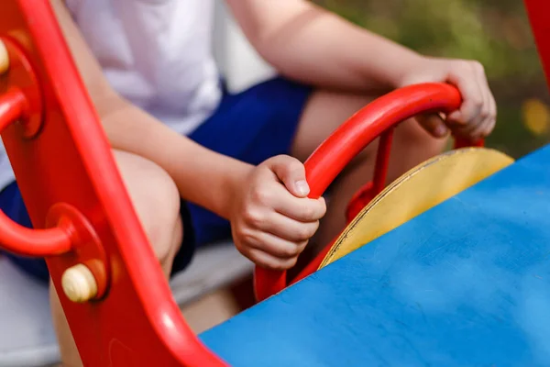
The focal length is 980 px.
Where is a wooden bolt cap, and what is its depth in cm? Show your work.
Location: (79, 283)
Opposite edges: (71, 267), (88, 300)
Size in the image = √((88 − 71)² + (300 − 267)²) = 37 px
Actual size ≈ 2.5 cm
Distance = focal length × actual size ÷ size in the image = 980 × 2.5 ÷ 37 = 66.2 cm
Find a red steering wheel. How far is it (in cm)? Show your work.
Location: (353, 146)
Opposite edges: (254, 287), (426, 83)
Size in the image = √((426 − 254)² + (287 − 83)²) = 267 px
Actual size ≈ 20.6 cm
Distance = focal length × actual size ÷ size in the image = 980 × 20.6 ÷ 267 = 75.6 cm
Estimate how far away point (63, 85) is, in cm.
62.4
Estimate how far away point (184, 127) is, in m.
1.041
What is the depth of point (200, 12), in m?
1.077
